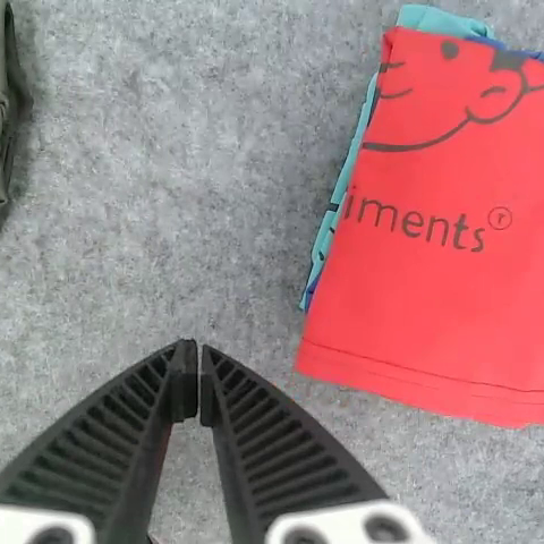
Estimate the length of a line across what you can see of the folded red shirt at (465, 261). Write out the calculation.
Real size ~ 17.4 cm
Edges: (430, 411), (516, 50)
Apparent size = sqrt((516 - 430)**2 + (411 - 50)**2) = 371 px
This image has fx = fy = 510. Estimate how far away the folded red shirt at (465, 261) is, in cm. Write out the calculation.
Distance from the camera = focal length * real size / apparent size = 510 * 17.4 / 371 = 23.9 cm
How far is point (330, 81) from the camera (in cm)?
28.5
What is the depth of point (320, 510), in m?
0.075
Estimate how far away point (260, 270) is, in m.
0.285
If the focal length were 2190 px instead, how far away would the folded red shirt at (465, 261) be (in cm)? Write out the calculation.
Distance from the camera = focal length * real size / apparent size = 2190 * 17.4 / 371 = 102.7 cm
